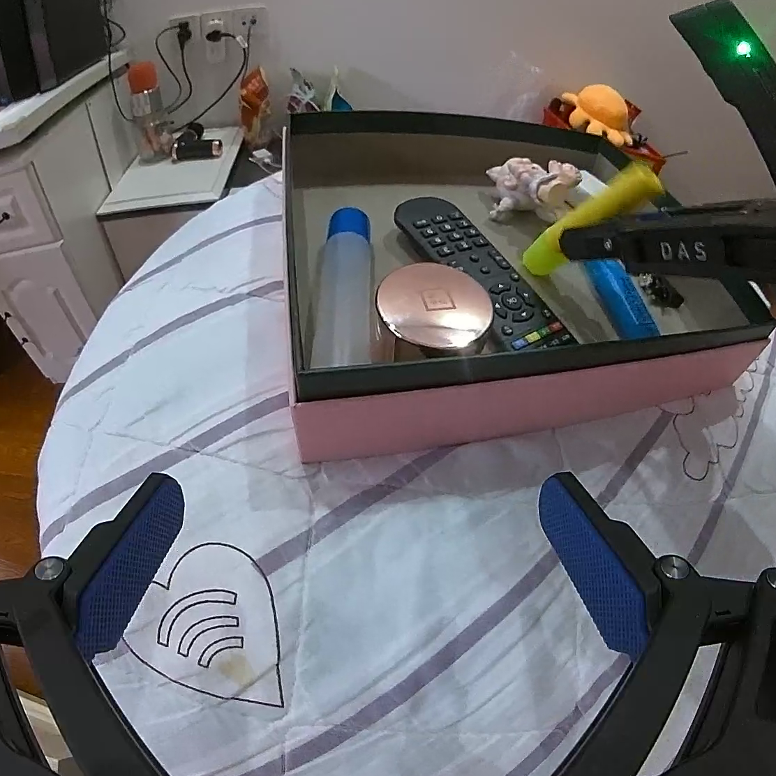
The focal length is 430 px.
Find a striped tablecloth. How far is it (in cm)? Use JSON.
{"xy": [403, 564], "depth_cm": 14.6}
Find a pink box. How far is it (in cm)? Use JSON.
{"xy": [508, 410], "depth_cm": 16.4}
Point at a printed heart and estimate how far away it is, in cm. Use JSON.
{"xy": [215, 627], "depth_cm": 12.5}
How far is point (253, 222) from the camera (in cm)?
27.4
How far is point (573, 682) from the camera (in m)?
0.11
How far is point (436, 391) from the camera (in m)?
0.15
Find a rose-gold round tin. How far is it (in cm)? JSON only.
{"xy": [433, 312], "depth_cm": 15.5}
